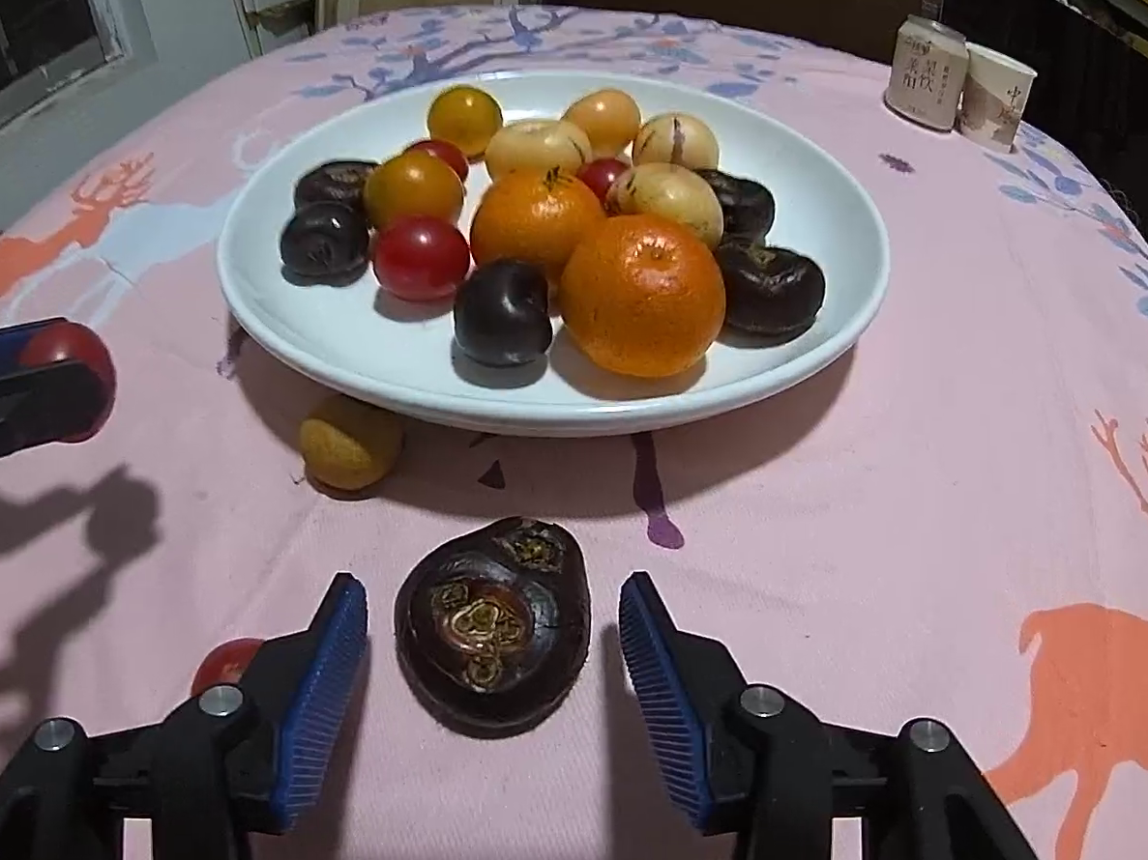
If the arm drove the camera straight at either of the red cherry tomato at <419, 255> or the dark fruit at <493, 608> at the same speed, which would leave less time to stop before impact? the dark fruit
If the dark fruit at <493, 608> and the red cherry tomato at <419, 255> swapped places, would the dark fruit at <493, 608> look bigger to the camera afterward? no
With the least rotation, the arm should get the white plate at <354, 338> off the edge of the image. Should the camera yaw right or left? right
